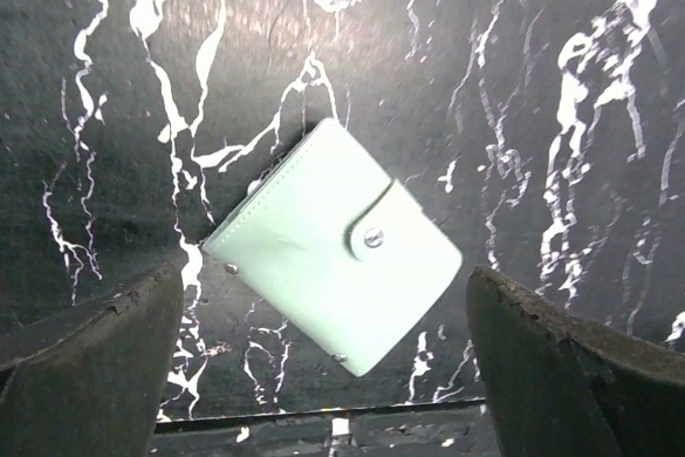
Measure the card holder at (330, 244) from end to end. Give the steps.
True size: about 8.2 cm
Edge pixels: (281, 312), (403, 186)
Apparent size = sqrt((403 - 281)^2 + (312 - 186)^2) = 175 px
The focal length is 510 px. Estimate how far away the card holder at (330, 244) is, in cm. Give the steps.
Distance = focal length * true size / apparent size = 510 * 8.2 / 175 = 23.9 cm
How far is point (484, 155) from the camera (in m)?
0.268
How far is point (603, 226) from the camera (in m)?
0.308
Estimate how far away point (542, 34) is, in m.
0.263
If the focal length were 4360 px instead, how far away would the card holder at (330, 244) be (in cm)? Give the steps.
Distance = focal length * true size / apparent size = 4360 * 8.2 / 175 = 204.3 cm
